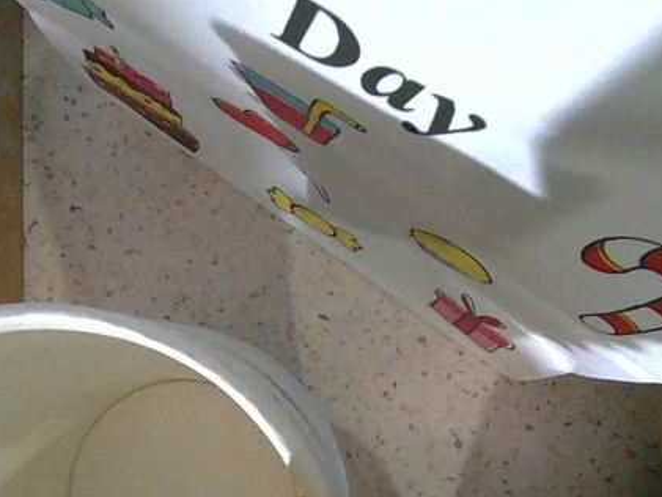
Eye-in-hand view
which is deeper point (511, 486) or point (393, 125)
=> point (511, 486)
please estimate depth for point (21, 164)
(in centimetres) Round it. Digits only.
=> 25
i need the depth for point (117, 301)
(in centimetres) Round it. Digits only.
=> 24
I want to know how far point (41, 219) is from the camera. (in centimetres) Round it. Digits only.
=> 25
